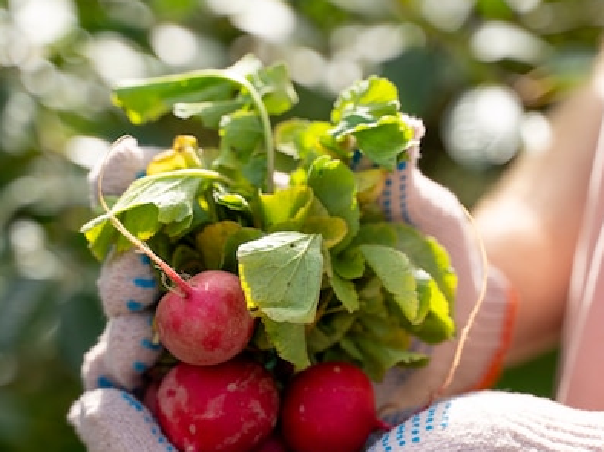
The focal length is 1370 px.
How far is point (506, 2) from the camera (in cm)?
83.6
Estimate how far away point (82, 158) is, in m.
0.783
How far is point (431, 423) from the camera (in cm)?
57.7
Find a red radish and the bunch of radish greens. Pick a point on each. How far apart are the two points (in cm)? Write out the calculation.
Red radish: at (216, 408), depth ~ 58.6 cm
Bunch of radish greens: at (287, 216), depth ~ 59.0 cm
Difference across the image ~ 8.7 cm
Depth difference = 59.0 - 58.6 = 0.4 cm
Distance = sqrt(difference across the image**2 + depth difference**2) = sqrt(8.7**2 + 0.4**2) = 8.7 cm
